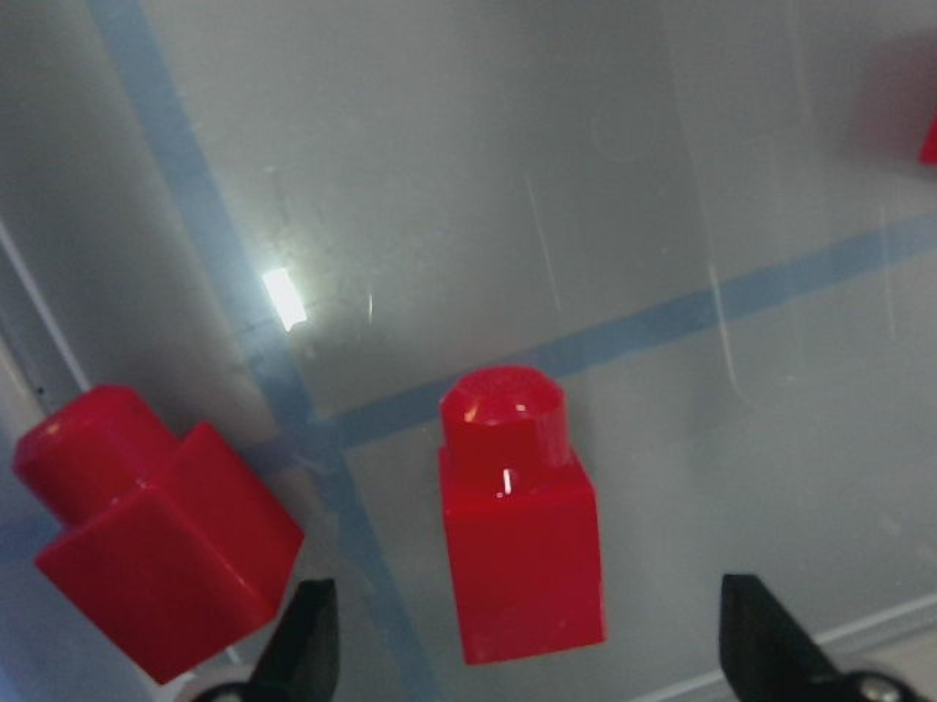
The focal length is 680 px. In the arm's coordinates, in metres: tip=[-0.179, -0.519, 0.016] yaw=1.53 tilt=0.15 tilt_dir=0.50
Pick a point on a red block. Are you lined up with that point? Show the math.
Red block: pixel (519, 496)
Going straight down, the gripper lands at: (525, 596)
Error right in the image: about -0.003 m
Error up in the image: about 0.035 m
Image right, in the arm's axes = (cos(yaw), sin(yaw)) = (cos(1.53), sin(1.53)) = (0.041, 0.999)
Image up, in the arm's axes = (-sin(yaw), cos(yaw)) = (-0.999, 0.041)
Move = error right * image right + error up * image up = -0.003 * (0.041, 0.999) + 0.035 * (-0.999, 0.041) = (-0.035, -0.002) m
New position = tip + move = (-0.179, -0.519) + (-0.035, -0.002) = (-0.214, -0.521) m
Length of the move = sqrt((-0.035)^2 + (-0.002)^2) = 0.035 m
Lined up (within 0.02 m)? 0.035 >= 0.02, so no
